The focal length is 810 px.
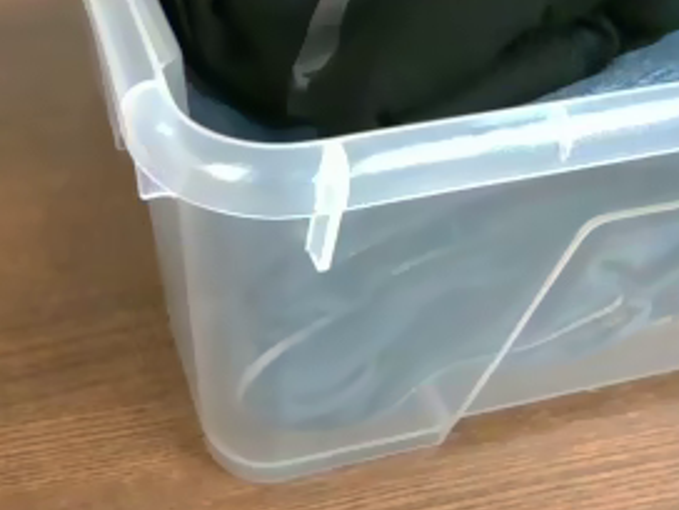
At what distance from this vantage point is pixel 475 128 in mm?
152

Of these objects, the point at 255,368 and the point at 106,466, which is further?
the point at 106,466

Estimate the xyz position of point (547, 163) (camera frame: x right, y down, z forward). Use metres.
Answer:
(0.036, -0.016, 0.156)

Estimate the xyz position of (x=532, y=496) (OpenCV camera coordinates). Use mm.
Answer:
(56, 72, 253)

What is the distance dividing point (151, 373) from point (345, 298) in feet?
0.370

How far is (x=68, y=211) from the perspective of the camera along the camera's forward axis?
31.8cm

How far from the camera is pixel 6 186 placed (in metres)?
0.325

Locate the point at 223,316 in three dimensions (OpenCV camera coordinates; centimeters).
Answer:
(-2.5, 1.3, 17.3)

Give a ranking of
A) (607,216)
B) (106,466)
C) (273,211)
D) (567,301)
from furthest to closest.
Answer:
(106,466), (567,301), (607,216), (273,211)

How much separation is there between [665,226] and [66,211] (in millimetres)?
216

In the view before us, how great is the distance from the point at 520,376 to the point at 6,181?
0.217m

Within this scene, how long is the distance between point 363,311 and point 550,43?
0.274 feet

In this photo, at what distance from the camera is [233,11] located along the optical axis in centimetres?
25.6

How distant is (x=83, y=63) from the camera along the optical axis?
0.393 meters

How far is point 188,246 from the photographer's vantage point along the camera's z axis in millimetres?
157

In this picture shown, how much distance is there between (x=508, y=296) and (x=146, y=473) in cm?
11.9

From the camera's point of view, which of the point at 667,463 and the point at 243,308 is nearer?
the point at 243,308

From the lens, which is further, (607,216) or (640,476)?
(640,476)

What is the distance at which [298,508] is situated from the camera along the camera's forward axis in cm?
24.0

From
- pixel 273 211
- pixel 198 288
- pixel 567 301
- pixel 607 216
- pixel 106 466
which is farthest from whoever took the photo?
pixel 106 466

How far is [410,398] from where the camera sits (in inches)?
8.97

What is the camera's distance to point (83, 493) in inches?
9.17

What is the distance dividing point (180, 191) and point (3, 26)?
328 millimetres
